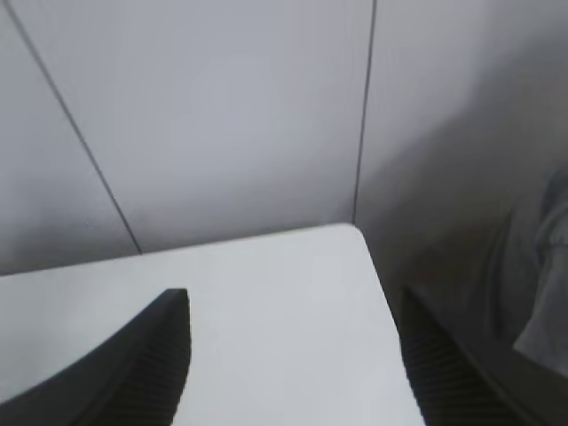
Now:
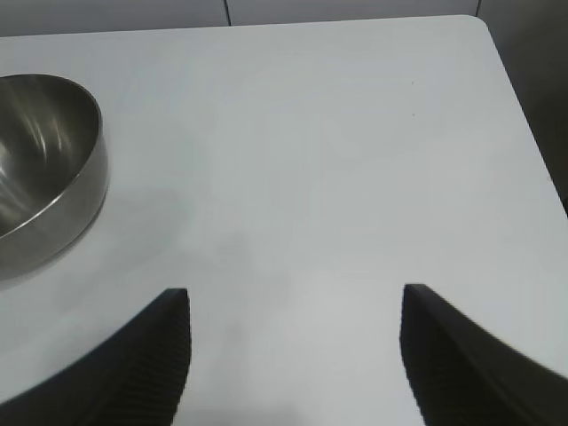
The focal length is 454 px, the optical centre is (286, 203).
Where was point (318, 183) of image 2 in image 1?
out of view
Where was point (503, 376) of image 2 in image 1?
on the gripper
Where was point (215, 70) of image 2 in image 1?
[97, 319]
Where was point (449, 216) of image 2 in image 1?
out of view
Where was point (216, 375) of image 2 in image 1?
out of view
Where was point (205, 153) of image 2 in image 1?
out of view
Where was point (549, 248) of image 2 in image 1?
out of view
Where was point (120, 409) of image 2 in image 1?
on the gripper
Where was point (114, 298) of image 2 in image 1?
out of view
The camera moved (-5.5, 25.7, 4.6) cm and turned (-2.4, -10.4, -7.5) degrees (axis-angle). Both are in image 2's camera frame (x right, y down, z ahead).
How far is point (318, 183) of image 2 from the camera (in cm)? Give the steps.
Same point in image 1: out of view, so can't triangulate
Depth by eye: about 42.7 cm
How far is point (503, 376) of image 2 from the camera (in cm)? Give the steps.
Same point in image 1: it moves with the camera, so can't triangulate
Depth by eye: about 7.6 cm
